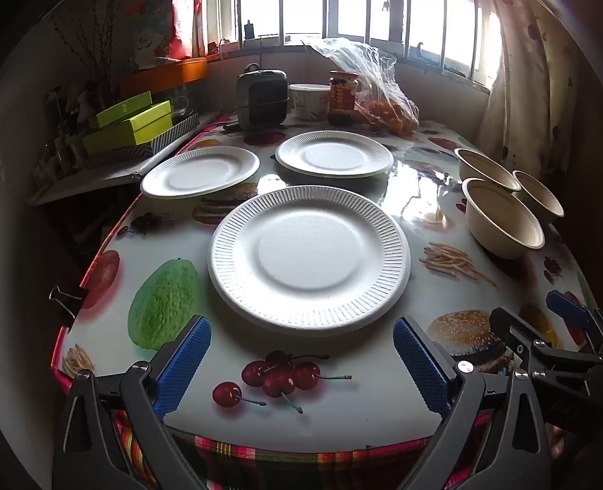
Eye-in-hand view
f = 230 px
Pick the nearer of the small dark heater seen at (262, 98) and the white tub seen at (309, 100). Format: JSON Answer: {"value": "small dark heater"}
Pick the nearer of the surface at (403, 240) and the jar seen at (343, 98). Format: JSON Answer: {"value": "surface at (403, 240)"}
Pick the nearer of the surface at (282, 62) and the surface at (222, 352). Format: JSON Answer: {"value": "surface at (222, 352)"}
Pick the nearer of the surface at (401, 336) and the surface at (291, 348). Format: JSON Answer: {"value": "surface at (401, 336)"}
Tell me how far into the scene the surface at (351, 379) sits, measured from the camera. Answer in m. Format: JSON Answer: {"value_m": 0.129}
How far is the surface at (372, 356) from where the picture was taken (m)? Format: JSON Answer: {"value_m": 0.139}
I'm wondering how far the jar seen at (343, 98) is from the white tub seen at (309, 100). Answer in m. Format: JSON Answer: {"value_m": 0.085}
